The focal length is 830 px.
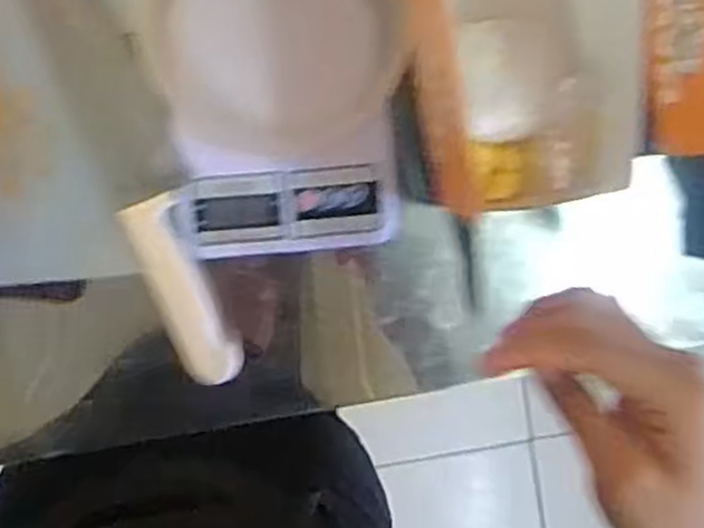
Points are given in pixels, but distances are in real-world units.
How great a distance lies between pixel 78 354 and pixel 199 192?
338mm

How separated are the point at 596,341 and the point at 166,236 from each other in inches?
10.94

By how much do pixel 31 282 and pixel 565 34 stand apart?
38.0 cm

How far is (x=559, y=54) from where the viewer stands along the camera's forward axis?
55.6cm

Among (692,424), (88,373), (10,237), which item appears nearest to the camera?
(692,424)

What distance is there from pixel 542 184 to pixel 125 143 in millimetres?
268

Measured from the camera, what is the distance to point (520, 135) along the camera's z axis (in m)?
0.545

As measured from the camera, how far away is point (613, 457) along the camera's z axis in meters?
0.334

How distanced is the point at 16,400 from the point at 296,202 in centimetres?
37.8

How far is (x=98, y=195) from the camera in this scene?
52.6cm

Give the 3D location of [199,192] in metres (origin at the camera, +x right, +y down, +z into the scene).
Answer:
(-0.098, -0.045, 0.524)

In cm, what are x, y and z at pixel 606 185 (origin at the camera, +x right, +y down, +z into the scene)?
(15.5, -4.9, 53.6)

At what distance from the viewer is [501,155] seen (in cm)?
55.3

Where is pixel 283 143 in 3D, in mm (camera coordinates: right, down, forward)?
(-43, -76, 522)

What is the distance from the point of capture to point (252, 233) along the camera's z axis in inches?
21.00

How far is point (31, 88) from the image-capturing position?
0.513 metres

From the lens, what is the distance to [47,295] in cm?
53.0

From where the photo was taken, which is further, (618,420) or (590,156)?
(590,156)

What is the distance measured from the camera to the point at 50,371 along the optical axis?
0.767 meters

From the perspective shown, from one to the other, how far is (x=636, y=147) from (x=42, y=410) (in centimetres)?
55.7

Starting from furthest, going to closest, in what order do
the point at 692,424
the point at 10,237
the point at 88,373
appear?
the point at 88,373
the point at 10,237
the point at 692,424

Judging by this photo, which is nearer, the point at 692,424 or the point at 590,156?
the point at 692,424

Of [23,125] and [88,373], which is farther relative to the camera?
[88,373]
